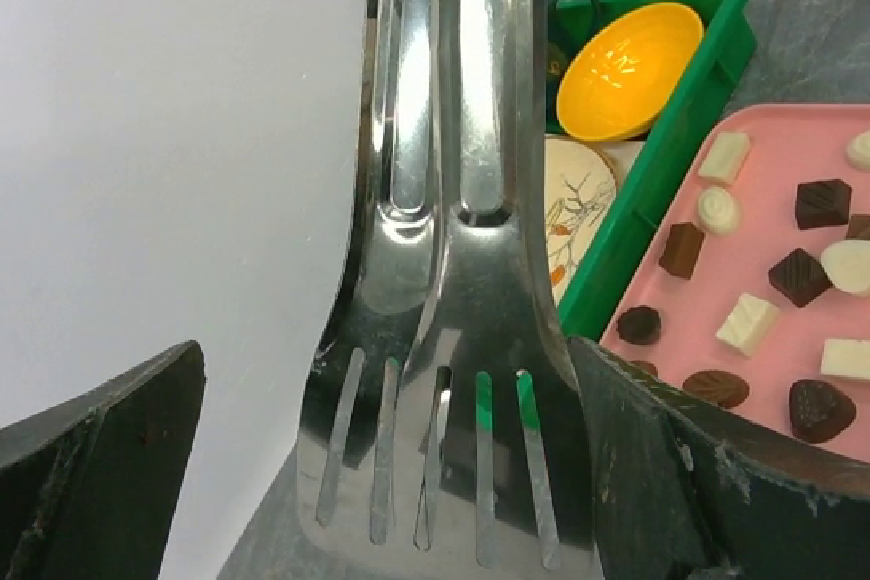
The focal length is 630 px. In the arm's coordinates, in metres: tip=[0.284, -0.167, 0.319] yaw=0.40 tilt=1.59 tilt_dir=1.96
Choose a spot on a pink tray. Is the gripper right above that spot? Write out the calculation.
Pink tray: at (800, 141)
Where the gripper would land: (382, 354)
Offset right in the image ≈ 0.089 m
Offset up in the image ≈ 0.254 m
Image right, in the arm's axes = (cos(yaw), sin(yaw)) = (cos(0.40), sin(0.40)) = (0.921, 0.389)
Image up, in the arm's axes = (-sin(yaw), cos(yaw)) = (-0.389, 0.921)
Move = offset right * image right + offset up * image up = 0.089 * (0.921, 0.389) + 0.254 * (-0.389, 0.921) = (-0.017, 0.269) m
New position = tip + move = (0.284, -0.167) + (-0.017, 0.269) = (0.267, 0.102) m
Length of the move = sqrt((-0.017)^2 + 0.269^2) = 0.270 m
Lined up (within 0.02 m)? 0.270 >= 0.02, so no
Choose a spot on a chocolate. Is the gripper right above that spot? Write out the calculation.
Chocolate: at (821, 409)
Where the gripper would land: (382, 354)
Offset right in the image ≈ 0.028 m
Offset up in the image ≈ 0.078 m (measured parallel to the ground, though from here the point appears below the landing spot)
Image right, in the arm's axes = (cos(yaw), sin(yaw)) = (cos(0.40), sin(0.40)) = (0.921, 0.389)
Image up, in the arm's axes = (-sin(yaw), cos(yaw)) = (-0.389, 0.921)
Move = offset right * image right + offset up * image up = 0.028 * (0.921, 0.389) + 0.078 * (-0.389, 0.921) = (-0.005, 0.083) m
New position = tip + move = (0.284, -0.167) + (-0.005, 0.083) = (0.279, -0.084) m
Length of the move = sqrt((-0.005)^2 + 0.083^2) = 0.083 m
Lined up (within 0.02 m)? 0.083 >= 0.02, so no
